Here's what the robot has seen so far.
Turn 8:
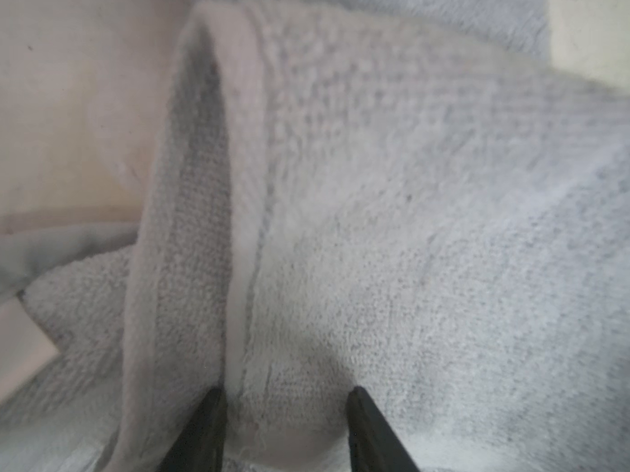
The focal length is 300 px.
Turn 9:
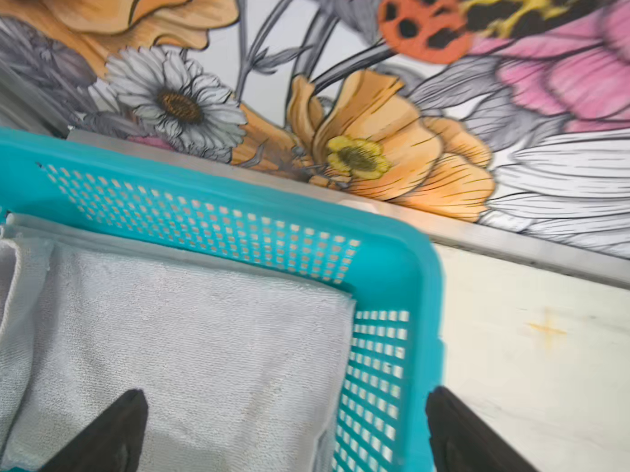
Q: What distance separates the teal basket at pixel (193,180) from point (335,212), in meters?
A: 0.097 m
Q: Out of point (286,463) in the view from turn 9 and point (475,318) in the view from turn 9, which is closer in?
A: point (286,463) in the view from turn 9
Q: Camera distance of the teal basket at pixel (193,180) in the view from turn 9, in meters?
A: 0.200 m
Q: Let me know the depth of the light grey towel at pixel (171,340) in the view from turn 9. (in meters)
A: 0.251 m
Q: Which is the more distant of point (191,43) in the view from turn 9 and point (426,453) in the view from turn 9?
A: point (191,43) in the view from turn 9
